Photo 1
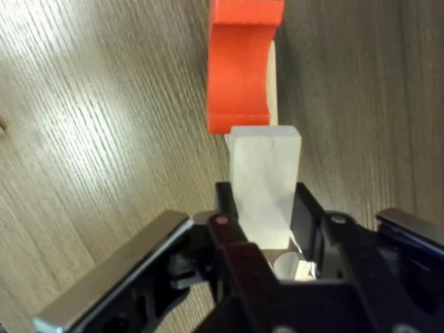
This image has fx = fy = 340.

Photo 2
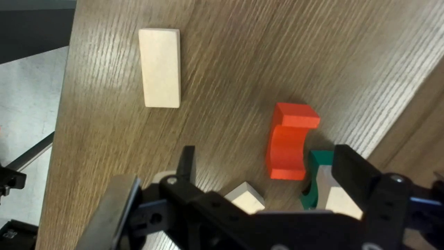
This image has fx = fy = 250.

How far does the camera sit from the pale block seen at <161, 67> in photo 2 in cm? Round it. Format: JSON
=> {"result_cm": 19}
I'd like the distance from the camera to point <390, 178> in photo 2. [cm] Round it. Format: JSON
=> {"result_cm": 11}
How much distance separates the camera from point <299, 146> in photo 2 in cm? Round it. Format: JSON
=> {"result_cm": 23}
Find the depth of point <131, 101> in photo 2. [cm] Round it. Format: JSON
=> {"result_cm": 22}
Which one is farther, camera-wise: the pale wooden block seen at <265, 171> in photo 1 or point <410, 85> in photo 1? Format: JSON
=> {"result": "point <410, 85> in photo 1"}
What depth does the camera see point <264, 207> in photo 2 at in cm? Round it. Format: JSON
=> {"result_cm": 25}
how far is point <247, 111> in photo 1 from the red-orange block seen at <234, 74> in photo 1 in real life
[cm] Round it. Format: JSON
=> {"result_cm": 2}
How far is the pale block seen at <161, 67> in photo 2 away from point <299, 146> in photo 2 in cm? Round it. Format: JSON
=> {"result_cm": 14}
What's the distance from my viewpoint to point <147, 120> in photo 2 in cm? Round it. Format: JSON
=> {"result_cm": 23}
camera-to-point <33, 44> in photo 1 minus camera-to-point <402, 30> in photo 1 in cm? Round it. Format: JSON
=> {"result_cm": -3}
